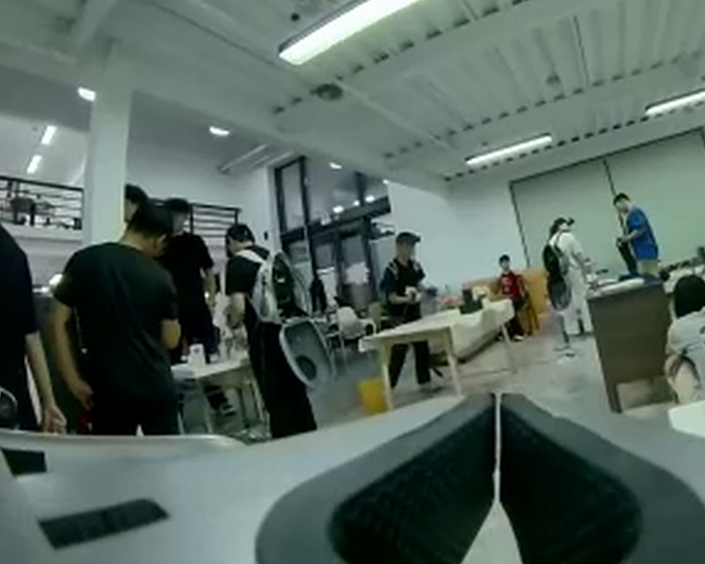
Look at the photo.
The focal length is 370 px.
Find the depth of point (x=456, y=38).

240 cm

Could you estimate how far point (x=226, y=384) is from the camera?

272 cm

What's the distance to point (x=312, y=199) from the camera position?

590 cm

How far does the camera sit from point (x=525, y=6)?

202 cm

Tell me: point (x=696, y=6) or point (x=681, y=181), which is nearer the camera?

point (x=696, y=6)

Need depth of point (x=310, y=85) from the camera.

321 cm

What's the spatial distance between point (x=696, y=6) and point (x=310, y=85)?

364 cm

